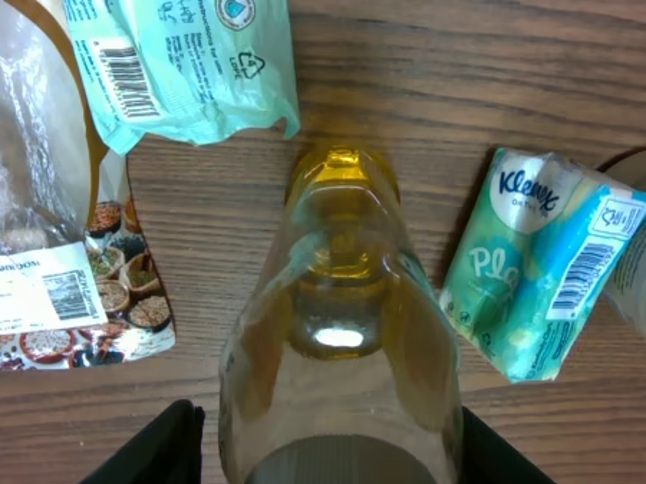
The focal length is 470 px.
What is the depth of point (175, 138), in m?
0.179
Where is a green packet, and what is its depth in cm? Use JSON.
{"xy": [184, 59], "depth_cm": 15.1}
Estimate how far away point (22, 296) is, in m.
0.180
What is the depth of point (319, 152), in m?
0.186
